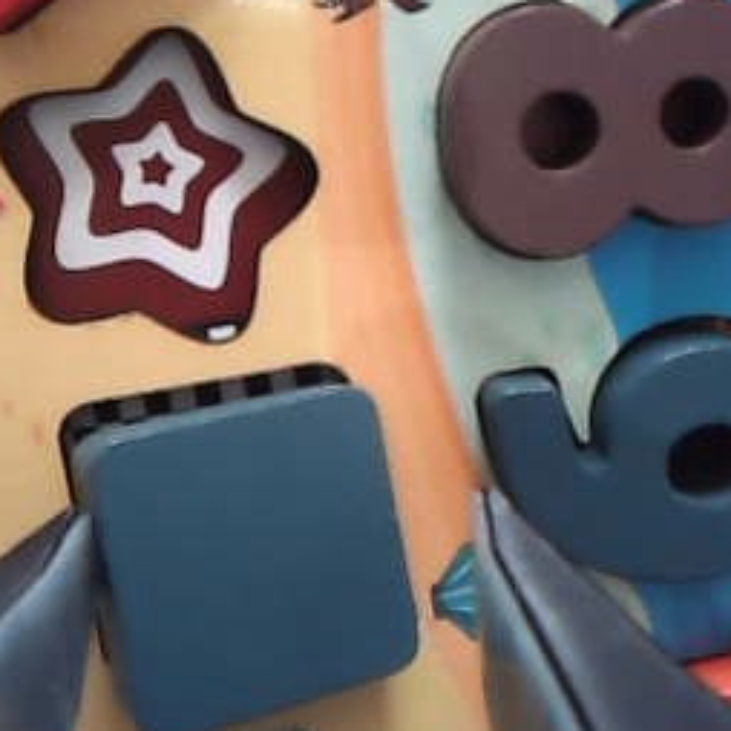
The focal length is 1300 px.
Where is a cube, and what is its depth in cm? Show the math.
Pixel: (260, 551)
Endpoints: (209, 382), (276, 712)
Size in pixels = sqrt((276 - 209)**2 + (712 - 382)**2) = 337 px
Actual size ~ 3.6 cm
Depth = focal length * actual size / size in pixels = 1300 * 3.6 / 337 = 13.9 cm
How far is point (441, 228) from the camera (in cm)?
14.6
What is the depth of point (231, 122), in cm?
14.6
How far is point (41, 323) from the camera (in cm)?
14.4
